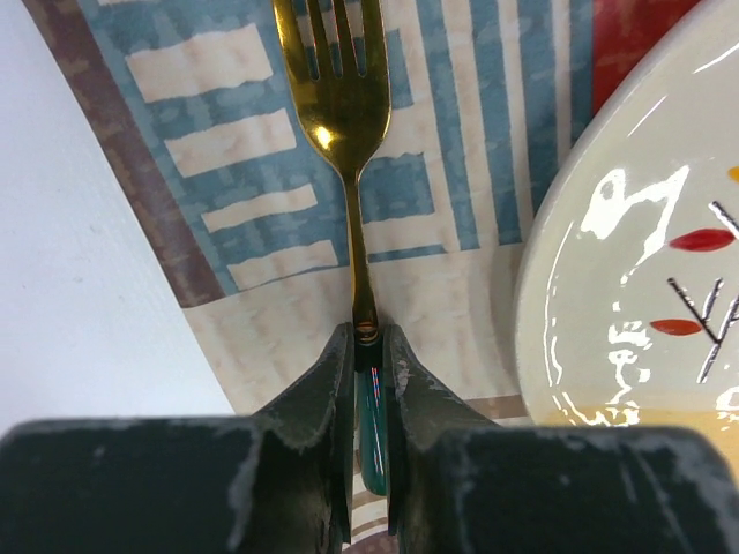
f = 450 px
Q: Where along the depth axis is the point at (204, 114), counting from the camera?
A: 11.3cm
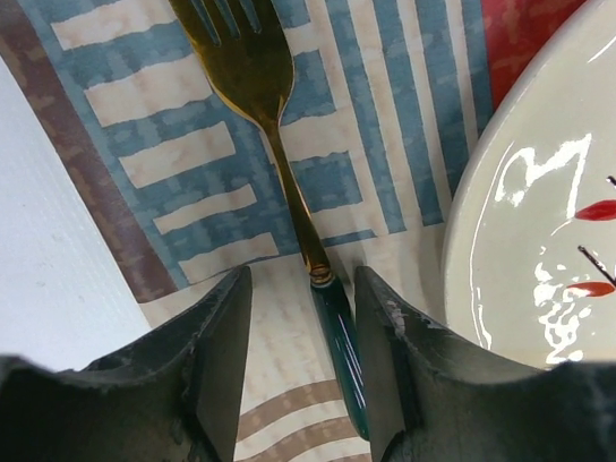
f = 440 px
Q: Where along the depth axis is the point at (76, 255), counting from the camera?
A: 15.6cm
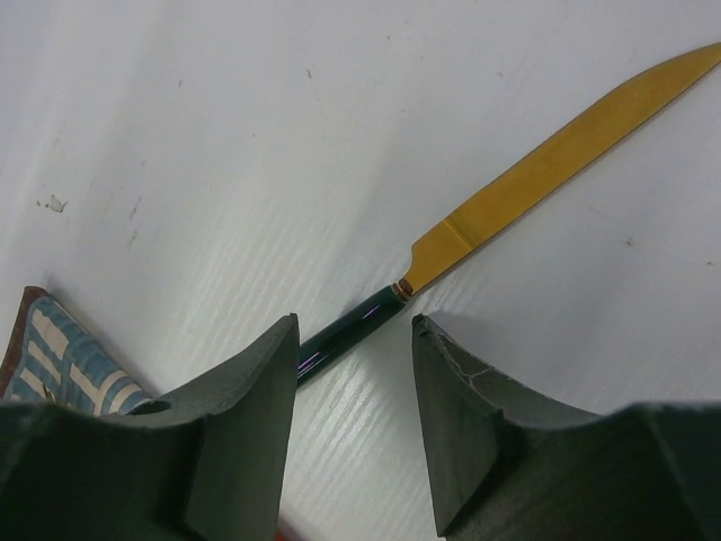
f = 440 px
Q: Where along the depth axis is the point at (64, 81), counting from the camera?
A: 24.2cm
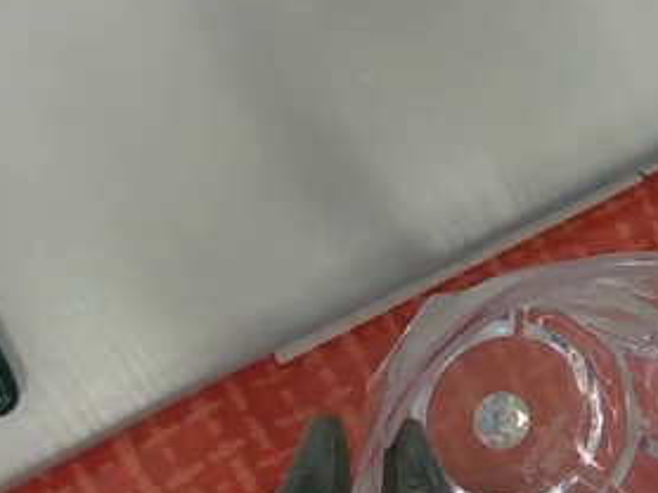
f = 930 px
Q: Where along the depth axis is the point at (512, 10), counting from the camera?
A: 27.5cm
